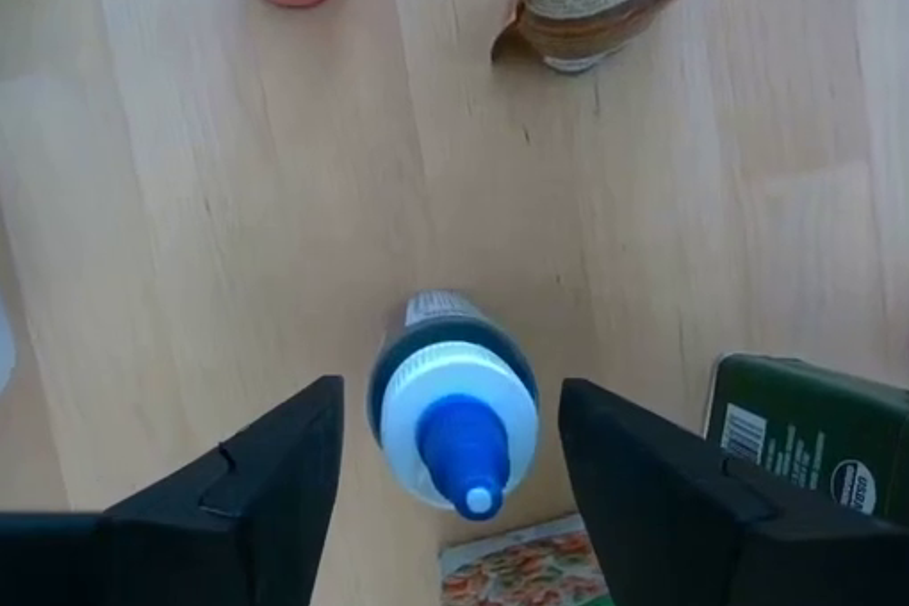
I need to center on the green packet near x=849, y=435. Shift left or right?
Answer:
Right.
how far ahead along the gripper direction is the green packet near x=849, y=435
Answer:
About 0.018 m.
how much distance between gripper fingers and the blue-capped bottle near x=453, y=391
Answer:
About 0.014 m.
